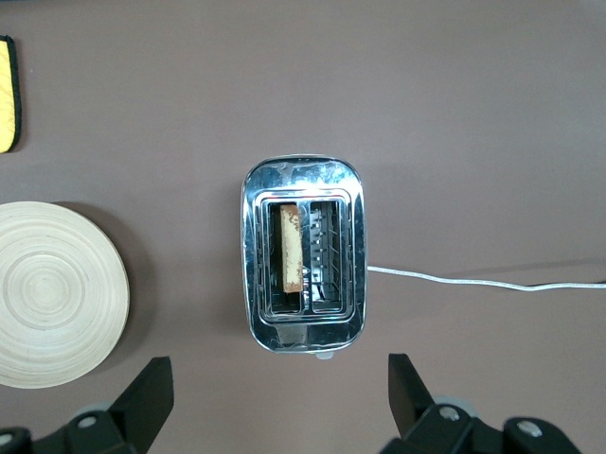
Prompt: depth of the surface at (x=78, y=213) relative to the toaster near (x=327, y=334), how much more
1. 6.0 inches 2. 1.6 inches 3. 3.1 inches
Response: 1

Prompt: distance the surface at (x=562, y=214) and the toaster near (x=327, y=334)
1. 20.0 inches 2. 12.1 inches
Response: 1

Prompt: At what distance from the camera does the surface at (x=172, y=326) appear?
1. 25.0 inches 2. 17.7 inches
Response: 1

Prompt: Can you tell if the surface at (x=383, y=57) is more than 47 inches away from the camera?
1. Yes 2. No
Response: 2

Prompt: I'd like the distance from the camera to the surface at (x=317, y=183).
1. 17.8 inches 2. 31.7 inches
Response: 1

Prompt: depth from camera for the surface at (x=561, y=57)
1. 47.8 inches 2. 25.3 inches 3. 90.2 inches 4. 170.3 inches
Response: 2

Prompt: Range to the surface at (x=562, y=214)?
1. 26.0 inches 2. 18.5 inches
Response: 1

